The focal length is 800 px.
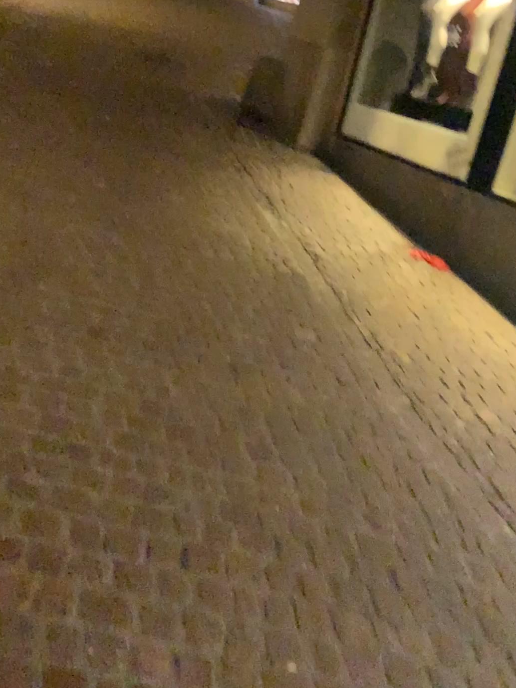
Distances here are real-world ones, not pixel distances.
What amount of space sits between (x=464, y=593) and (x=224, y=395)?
39.7 inches

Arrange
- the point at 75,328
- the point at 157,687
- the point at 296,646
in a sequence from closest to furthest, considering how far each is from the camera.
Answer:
the point at 157,687, the point at 296,646, the point at 75,328

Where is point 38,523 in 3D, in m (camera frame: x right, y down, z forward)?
(-0.52, 0.42, 1.91)

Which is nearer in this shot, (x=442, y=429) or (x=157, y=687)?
(x=157, y=687)

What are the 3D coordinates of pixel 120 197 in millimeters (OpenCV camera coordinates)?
(-753, -802, 4300)

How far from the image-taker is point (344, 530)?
2.30 metres

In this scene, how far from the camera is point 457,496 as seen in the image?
2650 mm

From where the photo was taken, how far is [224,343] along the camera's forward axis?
3.15 m

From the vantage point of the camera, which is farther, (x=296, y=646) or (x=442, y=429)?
(x=442, y=429)

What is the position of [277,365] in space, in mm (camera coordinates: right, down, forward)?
(76, 84, 3116)

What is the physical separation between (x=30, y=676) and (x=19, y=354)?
124cm

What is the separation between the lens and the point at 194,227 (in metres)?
4.25

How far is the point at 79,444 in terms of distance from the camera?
225cm

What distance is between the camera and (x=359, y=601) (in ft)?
6.75

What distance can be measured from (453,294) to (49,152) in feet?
8.07

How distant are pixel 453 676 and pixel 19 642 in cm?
101

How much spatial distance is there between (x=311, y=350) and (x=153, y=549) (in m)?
1.51

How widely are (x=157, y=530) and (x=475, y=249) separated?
3204mm

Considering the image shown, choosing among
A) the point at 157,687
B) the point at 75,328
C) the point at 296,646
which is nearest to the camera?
the point at 157,687

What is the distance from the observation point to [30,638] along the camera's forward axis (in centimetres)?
161

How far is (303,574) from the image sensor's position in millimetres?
2072

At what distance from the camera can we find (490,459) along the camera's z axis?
2938mm
